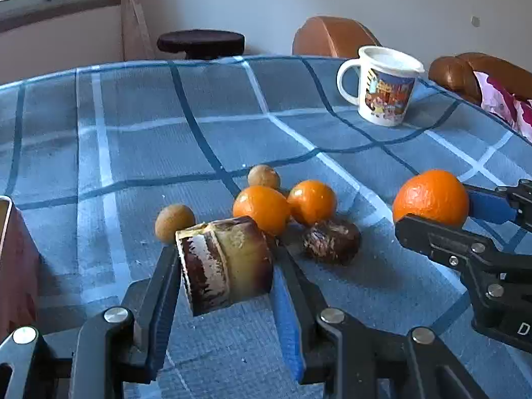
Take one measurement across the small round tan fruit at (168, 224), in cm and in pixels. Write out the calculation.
True span ~ 2.9 cm
Edge pixels: (155, 235), (189, 208)
Span in the image = sqrt((189 - 155)**2 + (235 - 208)**2) = 43 px
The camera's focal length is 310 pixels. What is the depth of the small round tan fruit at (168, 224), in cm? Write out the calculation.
Distance = focal length * true span / span in the image = 310 * 2.9 / 43 = 20.9 cm
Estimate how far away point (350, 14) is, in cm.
208.2
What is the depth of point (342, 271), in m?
0.19
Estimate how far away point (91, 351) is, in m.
0.06
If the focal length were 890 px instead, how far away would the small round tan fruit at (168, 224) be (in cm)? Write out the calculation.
Distance = focal length * true span / span in the image = 890 * 2.9 / 43 = 60.0 cm
